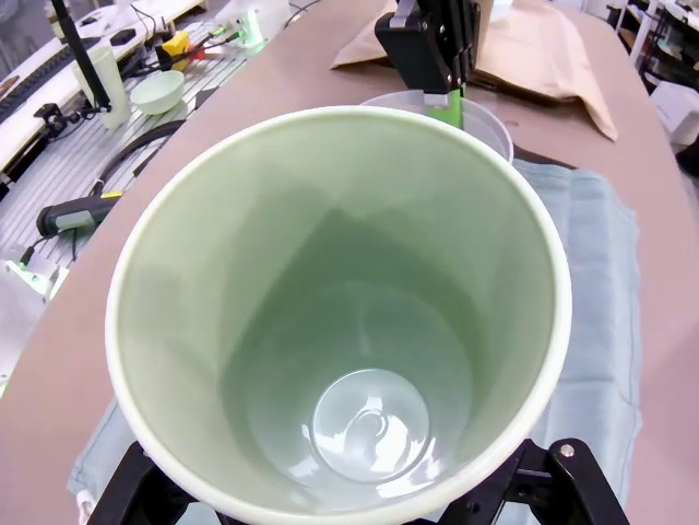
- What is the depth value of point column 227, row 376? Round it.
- 5 inches.
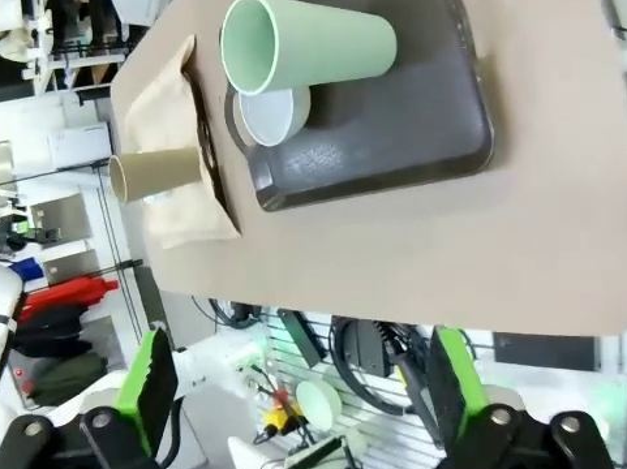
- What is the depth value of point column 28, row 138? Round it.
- 145 inches.
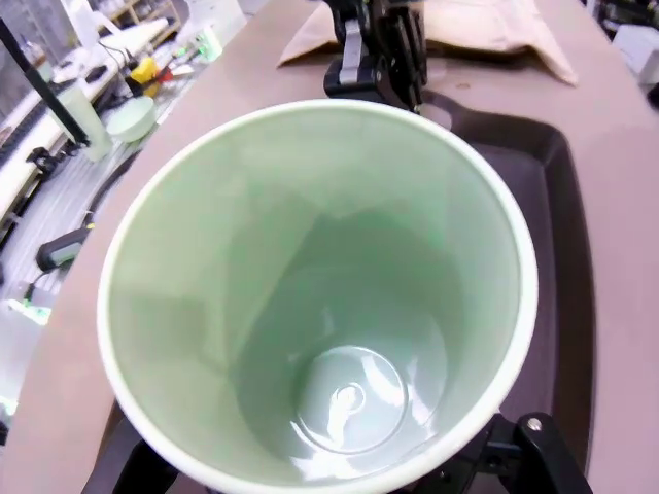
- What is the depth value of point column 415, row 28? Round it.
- 8 inches.
